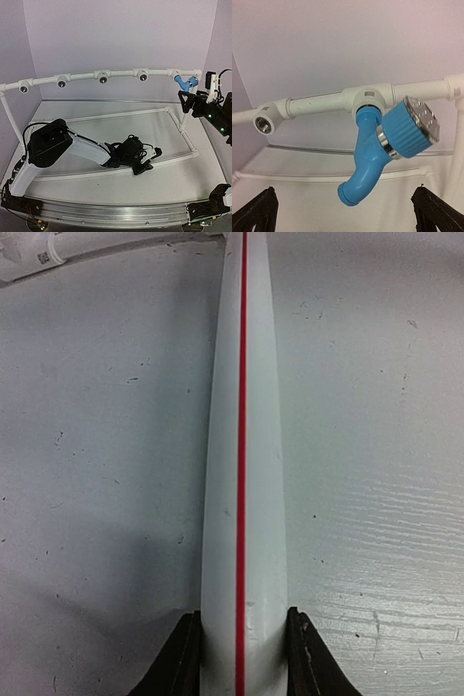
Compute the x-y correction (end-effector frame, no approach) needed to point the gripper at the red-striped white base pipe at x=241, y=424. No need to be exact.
left 3 mm / up 46 mm
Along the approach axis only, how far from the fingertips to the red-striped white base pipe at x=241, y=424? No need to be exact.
about 52 mm
